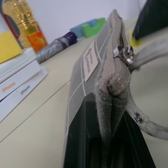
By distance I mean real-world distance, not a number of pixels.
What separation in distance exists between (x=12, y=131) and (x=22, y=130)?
2.4 centimetres

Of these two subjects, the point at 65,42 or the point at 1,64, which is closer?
the point at 1,64

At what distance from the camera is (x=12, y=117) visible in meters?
0.264

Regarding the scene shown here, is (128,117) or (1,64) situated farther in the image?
(1,64)

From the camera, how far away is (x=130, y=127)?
0.210 ft

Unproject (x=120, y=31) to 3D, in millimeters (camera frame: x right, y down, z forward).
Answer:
(30, -43, 113)

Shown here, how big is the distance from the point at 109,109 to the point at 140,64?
32 mm

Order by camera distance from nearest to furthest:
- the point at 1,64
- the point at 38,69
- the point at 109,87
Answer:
the point at 109,87
the point at 1,64
the point at 38,69

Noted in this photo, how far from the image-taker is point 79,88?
13.5 centimetres

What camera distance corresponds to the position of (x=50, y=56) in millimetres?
518

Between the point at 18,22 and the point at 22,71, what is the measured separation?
302 millimetres

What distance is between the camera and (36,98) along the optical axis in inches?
11.48

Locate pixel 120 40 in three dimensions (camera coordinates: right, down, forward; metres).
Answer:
(0.026, -0.030, 0.096)

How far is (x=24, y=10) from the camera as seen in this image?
51.6cm

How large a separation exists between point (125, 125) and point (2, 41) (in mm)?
312

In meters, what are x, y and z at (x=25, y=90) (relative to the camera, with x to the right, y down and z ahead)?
(-0.133, 0.014, 0.318)

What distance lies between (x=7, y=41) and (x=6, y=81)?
8.6 cm

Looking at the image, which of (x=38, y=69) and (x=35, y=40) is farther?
(x=35, y=40)

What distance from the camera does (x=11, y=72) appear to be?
294 mm

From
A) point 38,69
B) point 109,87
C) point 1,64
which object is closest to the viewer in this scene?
point 109,87

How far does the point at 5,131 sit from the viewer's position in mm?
232

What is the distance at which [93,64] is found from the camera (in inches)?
5.32

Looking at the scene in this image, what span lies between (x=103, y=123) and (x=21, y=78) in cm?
29.3
